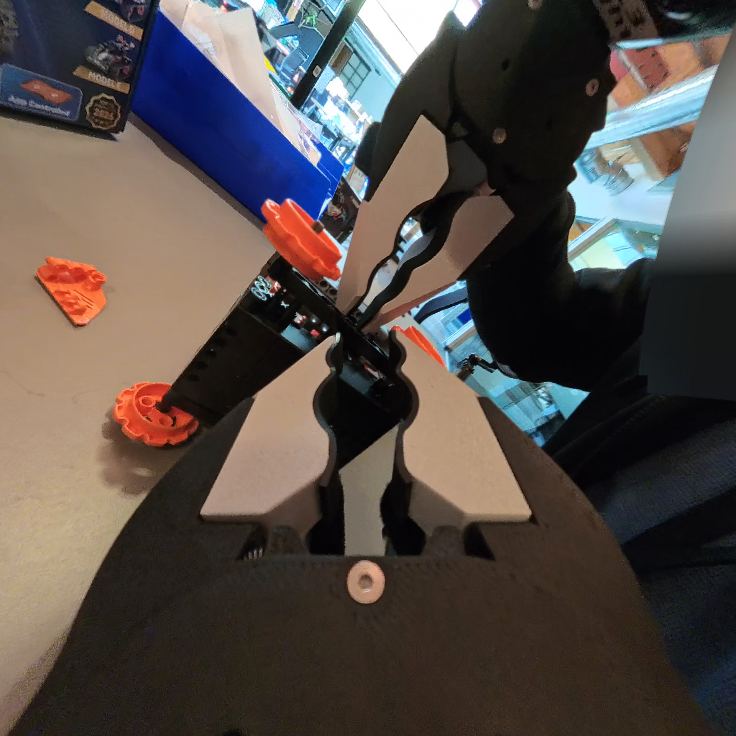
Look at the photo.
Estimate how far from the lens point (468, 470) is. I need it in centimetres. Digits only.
7.2
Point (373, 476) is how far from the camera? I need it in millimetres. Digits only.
273
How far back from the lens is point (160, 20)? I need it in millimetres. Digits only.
301
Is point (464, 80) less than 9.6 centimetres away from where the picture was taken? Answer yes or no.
no
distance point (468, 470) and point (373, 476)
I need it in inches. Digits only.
8.4
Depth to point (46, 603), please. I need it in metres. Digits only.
0.110
